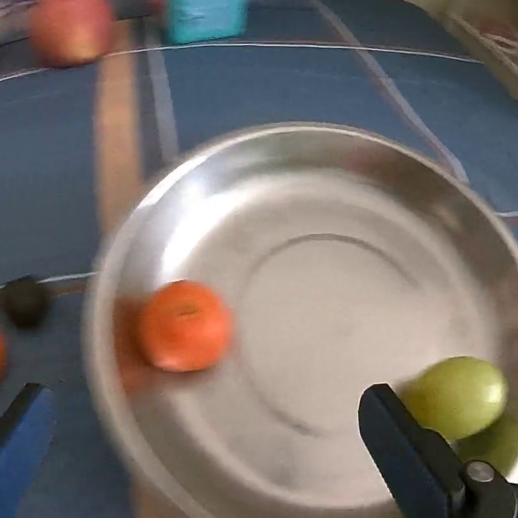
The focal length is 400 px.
Q1. Which side of the image, right or left, is nearer to the steel plate near column 338, row 194? Return JSON.
A1. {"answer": "right"}

Q2. A curtain drawn sideways across the camera's view hides the orange tangerine near column 184, row 327 sooner than the green fruit near column 463, row 396. Was it drawn from the left or right? Return JSON.
A2. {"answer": "left"}

Q3. Along the image's horizontal, which way should someone push the orange tangerine near column 184, row 327 to move it toward the green fruit near column 463, row 396, right or left? Return JSON.
A3. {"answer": "right"}

Q4. Is a small leftward camera yaw a good way to centre the steel plate near column 338, row 194? Return JSON.
A4. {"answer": "no"}

